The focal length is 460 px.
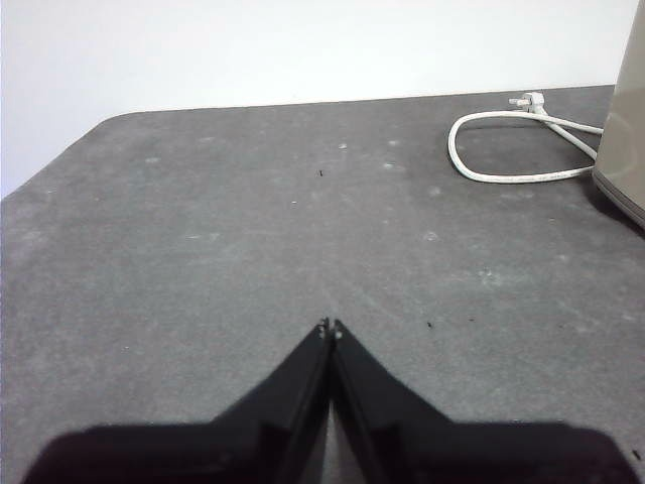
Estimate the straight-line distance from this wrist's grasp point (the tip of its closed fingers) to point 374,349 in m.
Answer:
0.165

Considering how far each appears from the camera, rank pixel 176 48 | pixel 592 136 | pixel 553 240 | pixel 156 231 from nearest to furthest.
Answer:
1. pixel 553 240
2. pixel 156 231
3. pixel 592 136
4. pixel 176 48

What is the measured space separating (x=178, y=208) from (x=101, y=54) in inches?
15.55

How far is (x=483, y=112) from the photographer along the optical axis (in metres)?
0.660

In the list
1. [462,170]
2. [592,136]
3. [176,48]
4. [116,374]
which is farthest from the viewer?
[176,48]

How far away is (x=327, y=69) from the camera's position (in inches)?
28.57

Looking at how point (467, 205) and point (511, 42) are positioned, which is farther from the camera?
point (511, 42)

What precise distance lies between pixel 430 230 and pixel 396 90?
16.54 inches

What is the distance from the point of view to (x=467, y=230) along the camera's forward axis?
400 mm

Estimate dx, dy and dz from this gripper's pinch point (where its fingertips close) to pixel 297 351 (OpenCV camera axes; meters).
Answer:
(-0.008, -0.001, -0.024)

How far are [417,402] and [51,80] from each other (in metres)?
0.825

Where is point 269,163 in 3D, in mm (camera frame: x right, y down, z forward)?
(-73, -94, 547)

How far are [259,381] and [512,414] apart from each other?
0.143 m

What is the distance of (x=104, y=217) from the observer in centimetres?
45.7

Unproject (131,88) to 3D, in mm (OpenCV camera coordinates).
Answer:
(-315, -245, 730)

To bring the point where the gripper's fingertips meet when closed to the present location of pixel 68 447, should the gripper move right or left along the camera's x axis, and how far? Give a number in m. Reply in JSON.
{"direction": "left", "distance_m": 0.031}

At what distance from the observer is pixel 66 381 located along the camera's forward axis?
28.1 centimetres

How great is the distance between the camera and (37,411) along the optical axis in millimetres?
263

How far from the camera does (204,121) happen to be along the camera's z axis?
2.288ft

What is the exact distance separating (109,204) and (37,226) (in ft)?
0.221

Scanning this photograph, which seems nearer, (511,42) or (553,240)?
(553,240)

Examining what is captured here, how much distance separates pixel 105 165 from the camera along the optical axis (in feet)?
1.865

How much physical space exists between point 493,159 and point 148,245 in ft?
1.241

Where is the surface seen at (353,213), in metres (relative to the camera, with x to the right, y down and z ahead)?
(0.022, -0.028, 0.436)

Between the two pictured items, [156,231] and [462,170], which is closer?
[156,231]

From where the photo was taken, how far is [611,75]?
2.459ft

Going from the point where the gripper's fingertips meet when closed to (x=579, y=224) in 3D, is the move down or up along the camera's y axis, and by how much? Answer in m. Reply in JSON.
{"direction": "up", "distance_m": 0.042}
